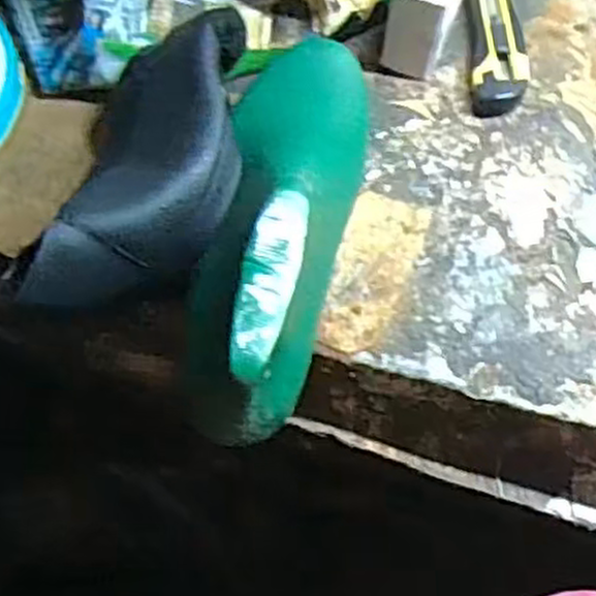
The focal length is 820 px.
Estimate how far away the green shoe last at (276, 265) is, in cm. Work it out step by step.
Endpoints: (322, 39), (227, 444)
Actual span ≈ 23.5 cm
Apparent span = √((322 − 227)² + (444 − 39)²) = 416 px
Depth = focal length × actual span / apparent span = 820 × 23.5 / 416 = 46.3 cm
